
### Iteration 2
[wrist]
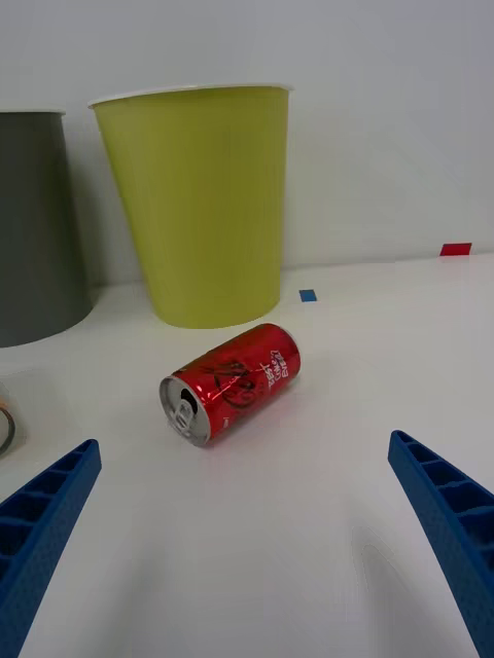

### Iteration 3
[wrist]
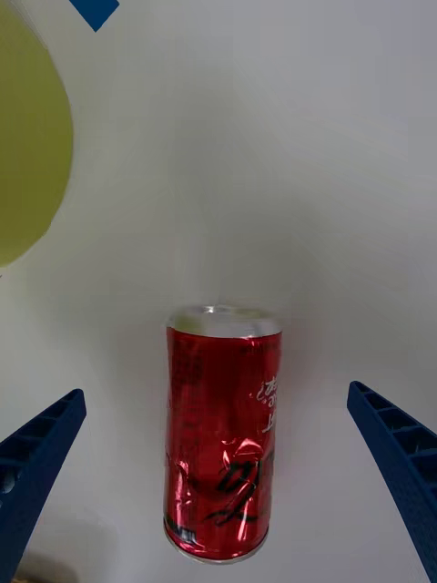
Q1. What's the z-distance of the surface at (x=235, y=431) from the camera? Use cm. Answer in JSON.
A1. {"result_cm": 14.5}

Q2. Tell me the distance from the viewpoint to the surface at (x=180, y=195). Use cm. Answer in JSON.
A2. {"result_cm": 19.0}

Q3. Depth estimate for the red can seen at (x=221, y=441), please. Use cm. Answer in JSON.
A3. {"result_cm": 14.6}

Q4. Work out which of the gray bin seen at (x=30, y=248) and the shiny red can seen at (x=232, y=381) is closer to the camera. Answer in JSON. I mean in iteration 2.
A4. {"result": "shiny red can"}

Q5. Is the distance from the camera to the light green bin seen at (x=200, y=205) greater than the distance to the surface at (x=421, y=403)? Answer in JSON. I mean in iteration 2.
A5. {"result": true}

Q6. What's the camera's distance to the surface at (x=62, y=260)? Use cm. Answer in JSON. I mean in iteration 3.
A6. {"result_cm": 20.7}

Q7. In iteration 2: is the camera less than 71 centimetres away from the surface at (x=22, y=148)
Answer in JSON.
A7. {"result": true}

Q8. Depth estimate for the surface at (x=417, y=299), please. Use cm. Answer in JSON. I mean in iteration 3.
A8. {"result_cm": 17.2}

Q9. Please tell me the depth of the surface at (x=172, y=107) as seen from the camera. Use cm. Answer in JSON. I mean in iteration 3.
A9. {"result_cm": 18.6}

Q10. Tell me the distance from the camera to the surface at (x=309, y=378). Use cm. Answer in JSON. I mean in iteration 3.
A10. {"result_cm": 18.6}

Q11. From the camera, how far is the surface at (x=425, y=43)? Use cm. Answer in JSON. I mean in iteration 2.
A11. {"result_cm": 47.5}

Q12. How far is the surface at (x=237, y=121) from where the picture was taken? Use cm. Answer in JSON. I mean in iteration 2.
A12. {"result_cm": 34.3}

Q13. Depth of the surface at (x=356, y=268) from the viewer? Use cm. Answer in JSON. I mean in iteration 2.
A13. {"result_cm": 59.1}

